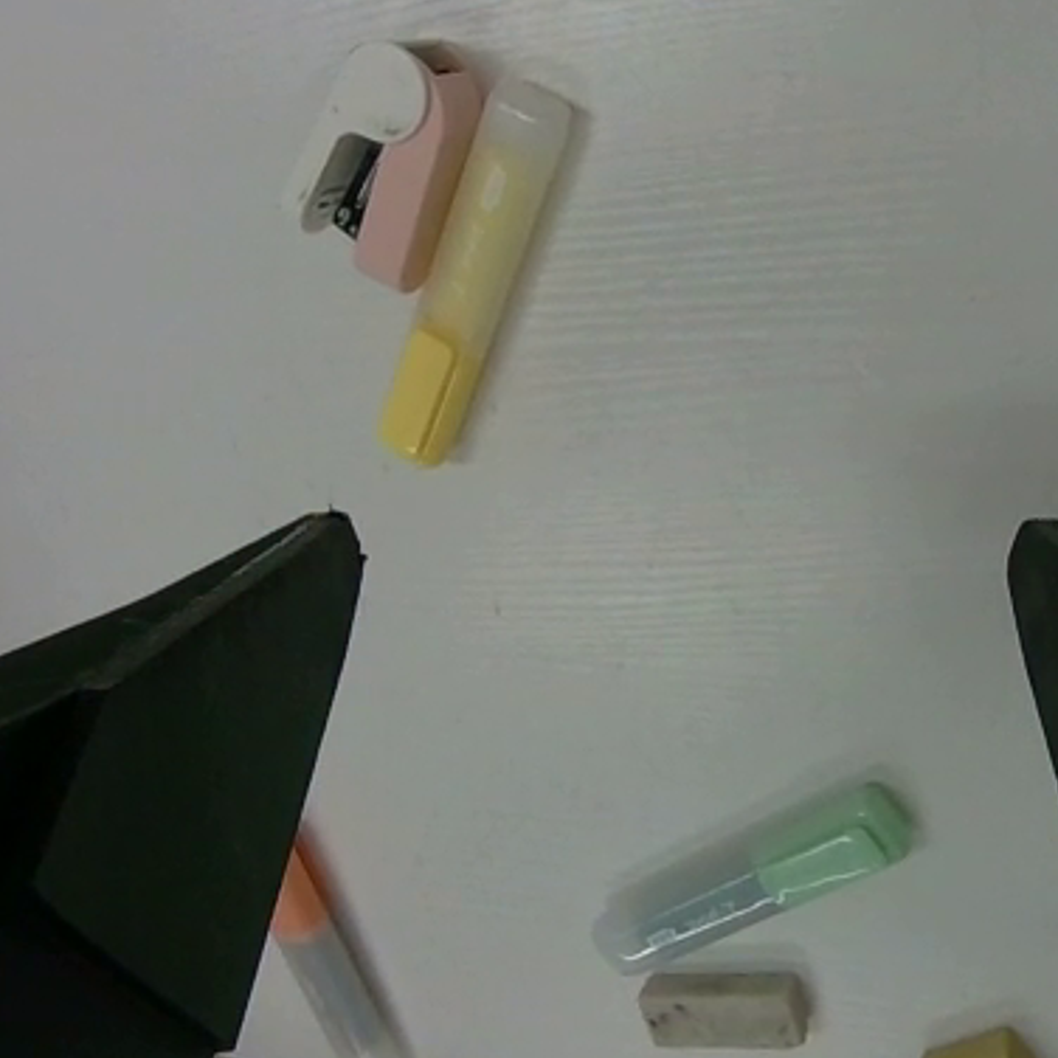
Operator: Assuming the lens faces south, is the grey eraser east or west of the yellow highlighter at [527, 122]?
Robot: West.
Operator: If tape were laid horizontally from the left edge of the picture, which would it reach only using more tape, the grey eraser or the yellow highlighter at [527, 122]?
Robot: The grey eraser.
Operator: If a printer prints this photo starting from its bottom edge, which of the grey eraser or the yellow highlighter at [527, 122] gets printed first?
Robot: The grey eraser.
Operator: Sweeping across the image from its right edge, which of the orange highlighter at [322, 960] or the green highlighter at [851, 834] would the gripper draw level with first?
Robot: The green highlighter.
